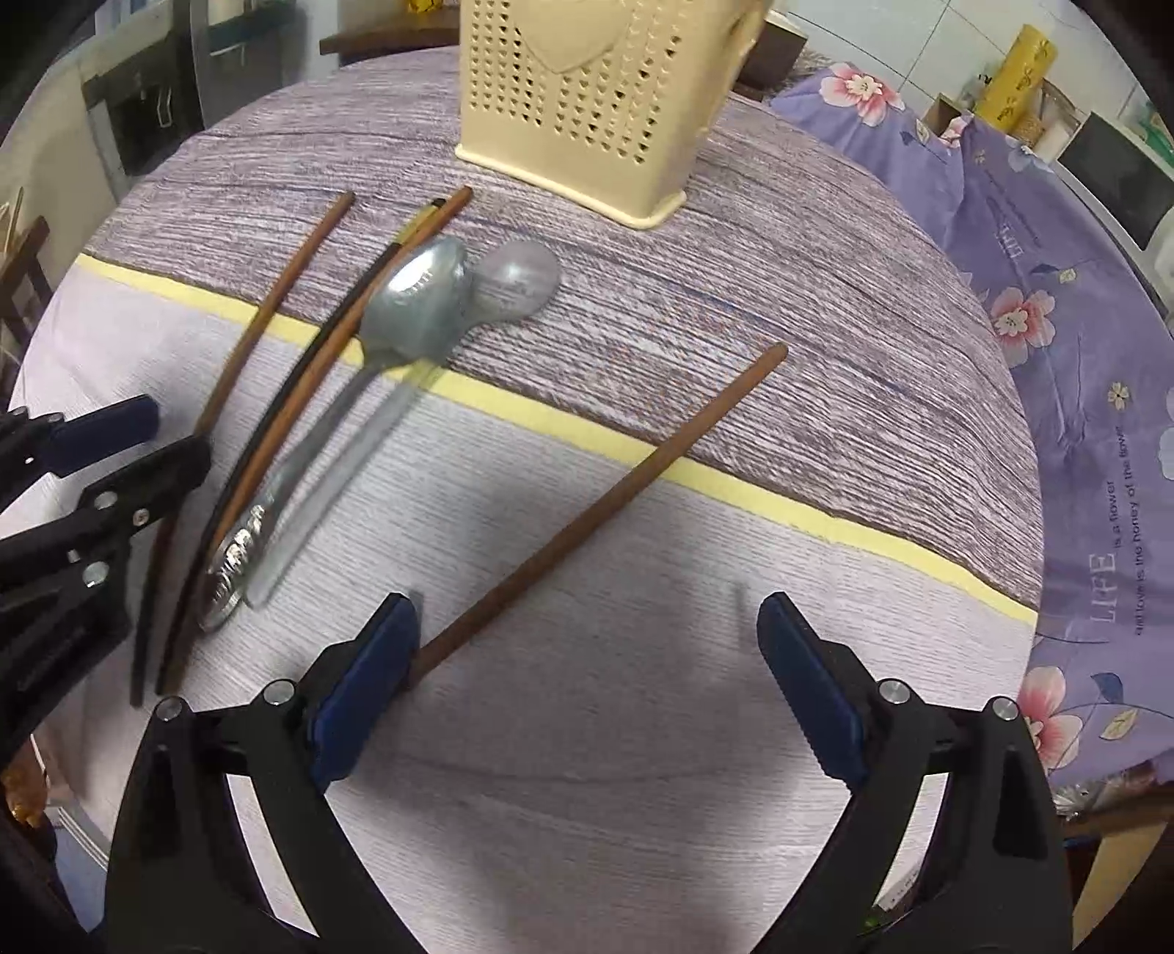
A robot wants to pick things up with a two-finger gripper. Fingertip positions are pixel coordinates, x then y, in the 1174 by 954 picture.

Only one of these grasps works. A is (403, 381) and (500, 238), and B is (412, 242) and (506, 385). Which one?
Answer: B

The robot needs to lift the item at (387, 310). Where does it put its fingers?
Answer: [[415, 244], [513, 371]]

